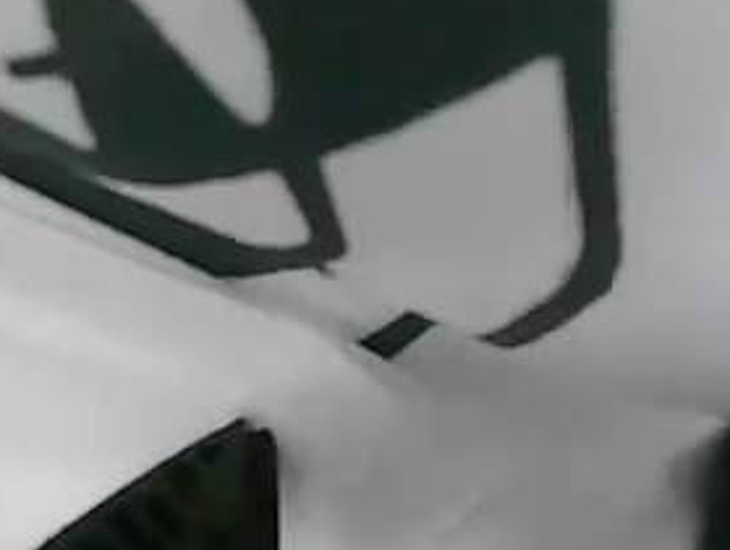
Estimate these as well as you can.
What's the distance to point (621, 11) from the camera position? [inches]
3.8 inches
Does point (433, 381) fall at a range of less than 8 inches from the camera?
yes
I'd like to know the distance between point (472, 407) and point (545, 312). [inches]
0.6 inches
Work out how far point (650, 24) is from the camera's viewpoint. [inches]
3.8 inches
